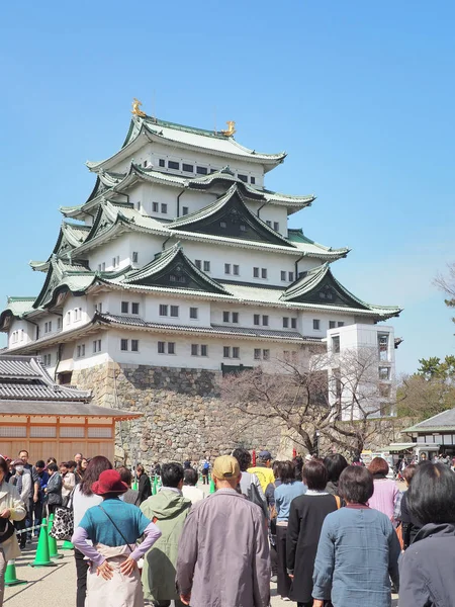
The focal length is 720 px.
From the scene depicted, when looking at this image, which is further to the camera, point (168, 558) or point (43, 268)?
point (43, 268)

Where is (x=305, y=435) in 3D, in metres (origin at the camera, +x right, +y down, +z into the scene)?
(3.32, 5.60, 30.59)

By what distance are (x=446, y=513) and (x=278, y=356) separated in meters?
38.9

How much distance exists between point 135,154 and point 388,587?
45427 mm

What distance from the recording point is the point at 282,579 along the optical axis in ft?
28.0

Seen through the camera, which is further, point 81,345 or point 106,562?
point 81,345

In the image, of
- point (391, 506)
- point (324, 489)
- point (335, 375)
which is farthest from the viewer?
point (335, 375)

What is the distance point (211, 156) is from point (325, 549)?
44942 millimetres

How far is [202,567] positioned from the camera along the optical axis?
14.8 ft

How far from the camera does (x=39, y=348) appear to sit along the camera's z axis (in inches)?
1780

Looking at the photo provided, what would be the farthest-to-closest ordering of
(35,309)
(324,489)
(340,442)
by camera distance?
1. (35,309)
2. (340,442)
3. (324,489)

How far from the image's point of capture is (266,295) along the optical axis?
144 feet

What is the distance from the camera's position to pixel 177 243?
4075 cm

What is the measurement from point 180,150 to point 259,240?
805cm

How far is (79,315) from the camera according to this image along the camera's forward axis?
4069cm

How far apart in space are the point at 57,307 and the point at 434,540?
4142 centimetres

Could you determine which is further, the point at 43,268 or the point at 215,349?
the point at 43,268

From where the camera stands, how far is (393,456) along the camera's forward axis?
133 feet

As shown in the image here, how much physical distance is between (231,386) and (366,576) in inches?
1373

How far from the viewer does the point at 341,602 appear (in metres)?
4.56

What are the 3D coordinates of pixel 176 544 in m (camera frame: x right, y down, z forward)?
(-0.43, 2.05, 6.13)

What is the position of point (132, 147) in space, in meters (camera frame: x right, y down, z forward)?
(-6.18, -10.21, 47.12)

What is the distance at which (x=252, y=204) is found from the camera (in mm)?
47750
